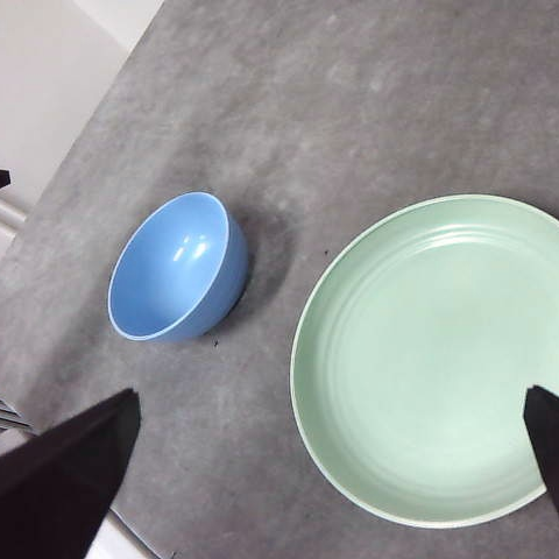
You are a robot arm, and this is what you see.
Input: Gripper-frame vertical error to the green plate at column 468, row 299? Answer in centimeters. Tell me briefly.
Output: Move the gripper 6.1 cm down.
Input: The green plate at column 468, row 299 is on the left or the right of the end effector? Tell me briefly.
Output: I'm going with right.
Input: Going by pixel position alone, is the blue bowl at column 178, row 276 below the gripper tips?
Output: No.
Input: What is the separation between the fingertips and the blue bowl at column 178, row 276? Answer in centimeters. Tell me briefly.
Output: roughly 39.9 cm
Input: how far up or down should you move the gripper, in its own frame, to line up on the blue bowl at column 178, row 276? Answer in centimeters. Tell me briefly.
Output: The gripper should go 10.5 cm down.
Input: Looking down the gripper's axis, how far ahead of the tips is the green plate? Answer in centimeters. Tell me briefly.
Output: 20.1 cm.
